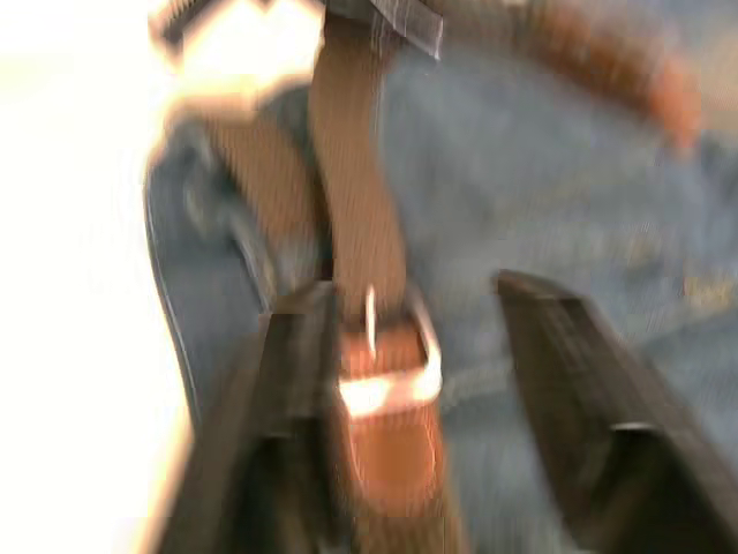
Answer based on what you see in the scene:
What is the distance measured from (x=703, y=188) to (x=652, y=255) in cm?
7.3

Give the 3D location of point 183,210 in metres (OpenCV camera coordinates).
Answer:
(-0.083, -0.027, 0.204)

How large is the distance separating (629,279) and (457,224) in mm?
83

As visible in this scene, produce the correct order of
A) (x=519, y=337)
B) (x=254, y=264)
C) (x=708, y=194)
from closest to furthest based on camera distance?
(x=519, y=337), (x=254, y=264), (x=708, y=194)

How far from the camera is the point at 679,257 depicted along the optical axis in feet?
0.714

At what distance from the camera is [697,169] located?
263mm

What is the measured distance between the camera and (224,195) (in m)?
0.195

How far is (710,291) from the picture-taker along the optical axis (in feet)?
0.668

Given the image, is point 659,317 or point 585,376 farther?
point 659,317

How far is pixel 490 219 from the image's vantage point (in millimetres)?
235

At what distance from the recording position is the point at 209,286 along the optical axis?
0.190m

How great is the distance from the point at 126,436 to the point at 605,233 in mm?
232

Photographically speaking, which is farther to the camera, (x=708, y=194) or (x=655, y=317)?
(x=708, y=194)

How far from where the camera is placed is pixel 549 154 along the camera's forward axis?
10.58 inches

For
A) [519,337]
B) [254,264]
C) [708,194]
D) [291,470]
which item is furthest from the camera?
[708,194]

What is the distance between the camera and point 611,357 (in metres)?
0.064

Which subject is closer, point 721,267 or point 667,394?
point 667,394

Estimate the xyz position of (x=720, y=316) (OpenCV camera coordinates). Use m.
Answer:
(0.153, 0.020, 0.195)

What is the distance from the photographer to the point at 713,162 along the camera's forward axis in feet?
0.876

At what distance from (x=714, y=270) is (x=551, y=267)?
7.7 cm

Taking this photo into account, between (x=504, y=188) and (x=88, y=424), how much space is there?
0.731ft

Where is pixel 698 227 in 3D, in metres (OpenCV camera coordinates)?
(0.170, -0.022, 0.232)
